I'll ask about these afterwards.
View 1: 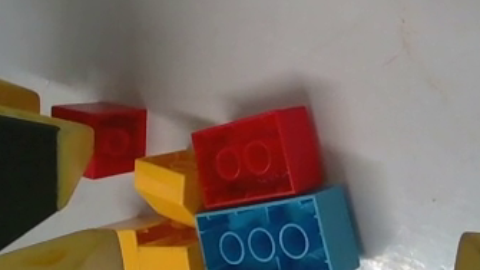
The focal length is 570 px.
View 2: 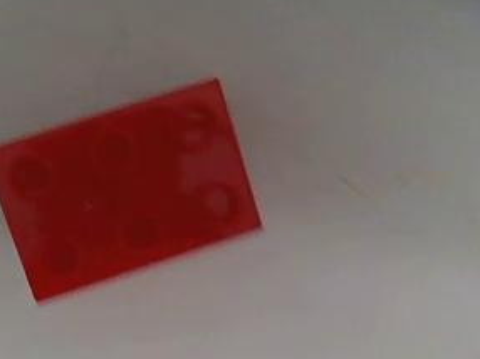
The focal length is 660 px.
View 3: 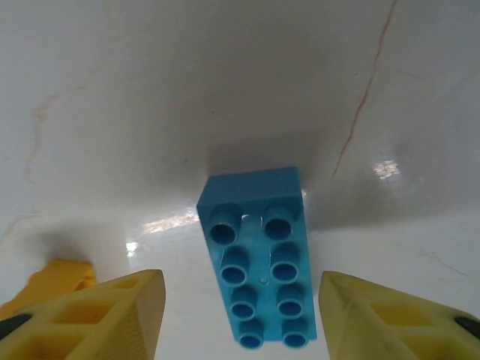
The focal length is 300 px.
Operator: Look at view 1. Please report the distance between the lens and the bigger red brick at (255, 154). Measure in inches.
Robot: I'd say 8.7 inches.
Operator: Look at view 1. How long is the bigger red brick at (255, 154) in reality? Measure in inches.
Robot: Roughly 2.1 inches.
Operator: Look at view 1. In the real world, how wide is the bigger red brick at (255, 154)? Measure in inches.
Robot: It measures about 1.3 inches.
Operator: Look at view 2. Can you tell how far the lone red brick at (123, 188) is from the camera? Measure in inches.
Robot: Around 5.0 inches.
